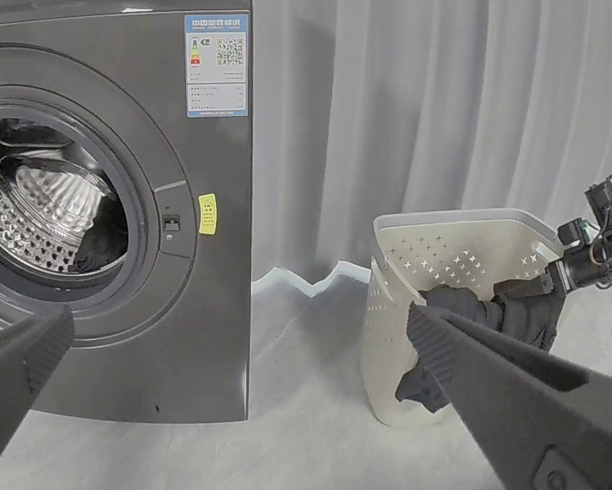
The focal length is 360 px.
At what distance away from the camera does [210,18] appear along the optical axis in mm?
301

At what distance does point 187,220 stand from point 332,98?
50.2cm

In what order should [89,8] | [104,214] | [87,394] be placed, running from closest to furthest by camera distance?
1. [89,8]
2. [87,394]
3. [104,214]

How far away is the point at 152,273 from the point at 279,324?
532 millimetres

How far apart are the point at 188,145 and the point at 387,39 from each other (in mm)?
646

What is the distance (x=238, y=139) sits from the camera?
0.382 metres

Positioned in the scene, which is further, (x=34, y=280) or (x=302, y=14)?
(x=302, y=14)

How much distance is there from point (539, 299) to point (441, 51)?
1.965ft

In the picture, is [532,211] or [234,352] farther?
[532,211]

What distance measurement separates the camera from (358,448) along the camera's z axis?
69.3 cm

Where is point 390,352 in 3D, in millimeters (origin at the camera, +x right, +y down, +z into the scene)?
(148, 191, 653)

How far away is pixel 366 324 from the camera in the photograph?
30.74 inches

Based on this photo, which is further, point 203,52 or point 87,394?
point 87,394

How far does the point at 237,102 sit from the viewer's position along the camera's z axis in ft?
1.175

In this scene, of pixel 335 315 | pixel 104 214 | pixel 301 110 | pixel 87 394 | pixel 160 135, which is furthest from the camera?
pixel 335 315

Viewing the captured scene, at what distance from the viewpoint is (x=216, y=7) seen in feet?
0.973

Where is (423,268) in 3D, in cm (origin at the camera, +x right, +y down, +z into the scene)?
(25.9, 5.9, 81.3)

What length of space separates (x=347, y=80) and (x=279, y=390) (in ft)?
2.332

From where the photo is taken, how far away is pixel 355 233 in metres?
1.083

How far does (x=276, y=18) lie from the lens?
69.7cm

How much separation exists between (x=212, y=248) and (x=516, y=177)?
0.968 m

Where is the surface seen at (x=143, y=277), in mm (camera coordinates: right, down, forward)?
(-217, 52, 470)

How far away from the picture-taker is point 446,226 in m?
0.765
